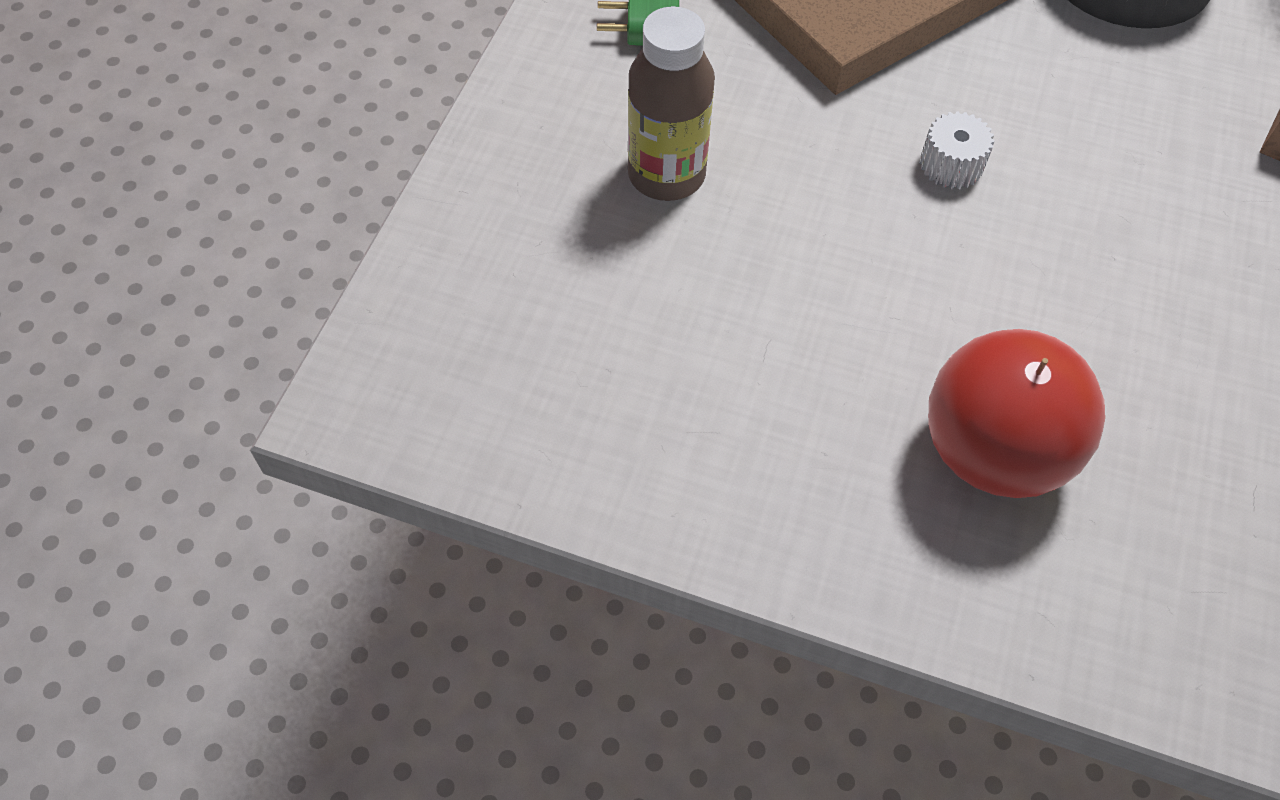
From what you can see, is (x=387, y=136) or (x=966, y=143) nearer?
(x=966, y=143)

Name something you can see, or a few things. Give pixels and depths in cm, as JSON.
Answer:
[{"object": "bottle", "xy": [670, 106], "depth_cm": 60.0}]

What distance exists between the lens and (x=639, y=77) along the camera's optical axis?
1.971ft

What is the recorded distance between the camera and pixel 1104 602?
21.65 inches

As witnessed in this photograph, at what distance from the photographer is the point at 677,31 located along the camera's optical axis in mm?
583

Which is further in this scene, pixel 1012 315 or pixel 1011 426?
pixel 1012 315

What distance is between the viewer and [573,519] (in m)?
0.57

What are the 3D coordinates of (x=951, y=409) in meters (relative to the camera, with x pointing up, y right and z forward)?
(-0.004, 0.139, 0.539)

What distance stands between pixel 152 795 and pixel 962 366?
3.373 ft

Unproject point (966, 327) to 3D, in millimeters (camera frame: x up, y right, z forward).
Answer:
(38, 169, 624)

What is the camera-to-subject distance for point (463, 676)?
1.29 metres

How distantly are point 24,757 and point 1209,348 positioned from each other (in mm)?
1188

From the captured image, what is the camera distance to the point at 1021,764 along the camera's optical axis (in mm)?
1255

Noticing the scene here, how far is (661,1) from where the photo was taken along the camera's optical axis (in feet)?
2.34

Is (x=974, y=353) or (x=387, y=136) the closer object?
(x=974, y=353)

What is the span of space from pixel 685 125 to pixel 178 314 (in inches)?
42.96

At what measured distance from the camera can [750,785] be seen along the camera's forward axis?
1.24m

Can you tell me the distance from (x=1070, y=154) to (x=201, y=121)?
1339 mm
